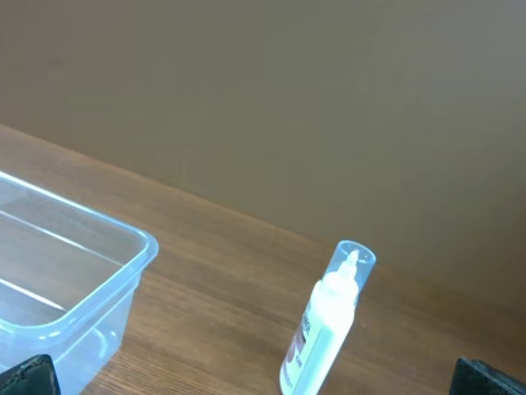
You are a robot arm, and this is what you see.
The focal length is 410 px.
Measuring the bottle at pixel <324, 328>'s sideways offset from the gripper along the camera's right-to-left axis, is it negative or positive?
negative

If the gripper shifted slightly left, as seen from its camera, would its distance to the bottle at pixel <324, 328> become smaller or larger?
larger

